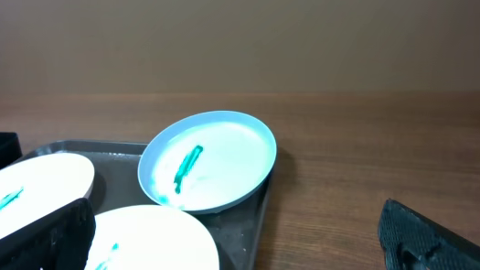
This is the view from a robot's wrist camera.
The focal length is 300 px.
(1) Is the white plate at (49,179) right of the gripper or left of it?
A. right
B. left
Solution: B.
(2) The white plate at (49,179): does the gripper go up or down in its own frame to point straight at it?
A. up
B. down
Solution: B.
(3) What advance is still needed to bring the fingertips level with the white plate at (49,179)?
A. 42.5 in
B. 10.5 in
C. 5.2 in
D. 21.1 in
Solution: B.
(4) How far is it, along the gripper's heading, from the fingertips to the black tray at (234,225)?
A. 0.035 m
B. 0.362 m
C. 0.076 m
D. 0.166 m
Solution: D.
